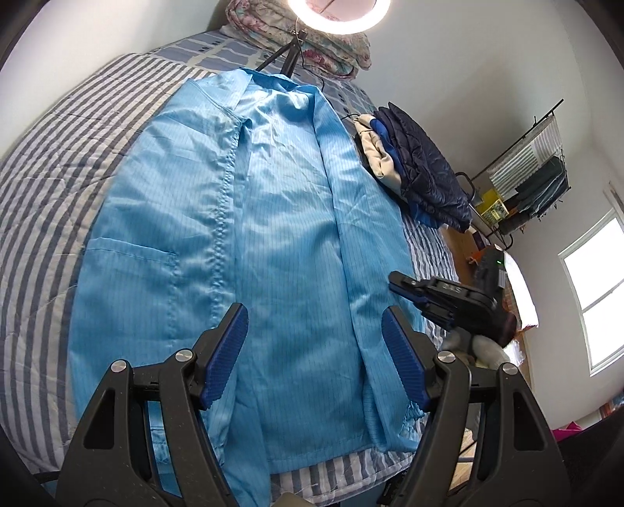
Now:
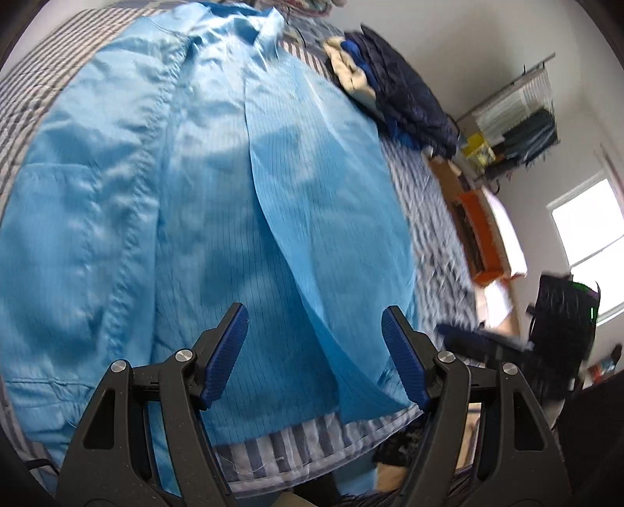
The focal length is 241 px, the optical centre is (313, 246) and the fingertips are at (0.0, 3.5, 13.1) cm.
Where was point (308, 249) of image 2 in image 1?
[348, 332]
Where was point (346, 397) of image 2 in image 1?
[369, 439]
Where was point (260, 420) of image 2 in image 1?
[305, 455]
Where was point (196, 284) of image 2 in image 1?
[266, 360]
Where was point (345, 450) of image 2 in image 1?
[363, 481]
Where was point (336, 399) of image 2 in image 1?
[361, 442]
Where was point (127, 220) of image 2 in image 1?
[209, 308]
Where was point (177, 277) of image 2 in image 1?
[250, 353]
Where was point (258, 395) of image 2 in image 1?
[305, 437]
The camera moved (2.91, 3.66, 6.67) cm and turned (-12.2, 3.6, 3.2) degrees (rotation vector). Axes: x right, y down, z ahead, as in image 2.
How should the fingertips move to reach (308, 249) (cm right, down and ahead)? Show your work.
In image 1: (348, 332)
Lens distortion: too large to triangulate
Depth by eye: about 22.5 cm
Right of the camera = (x - centre x) * depth / focal length = (308 - 313) * 22.5 / 241 = -0.5 cm
Down from the camera = (y - centre y) * depth / focal length = (249 - 246) * 22.5 / 241 = 0.3 cm
Offset = (right, down, depth) - fingertips = (-0.5, 0.3, 22.5) - (0.0, 3.5, 13.1) = (-0.5, -3.2, 9.4) cm
If I closed now, would that point be between the fingertips? no
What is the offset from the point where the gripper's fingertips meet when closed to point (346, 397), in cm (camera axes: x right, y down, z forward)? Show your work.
In image 1: (369, 439)
Lens distortion: too large to triangulate
Depth by eye: about 15.5 cm
Right of the camera: about 2.5 cm
Down from the camera: about 11.4 cm
Offset = (right, down, depth) - fingertips = (2.5, 11.4, 15.5) - (0.0, 3.5, 13.1) = (2.5, 7.9, 2.4) cm
If I closed now, would that point be between the fingertips? no
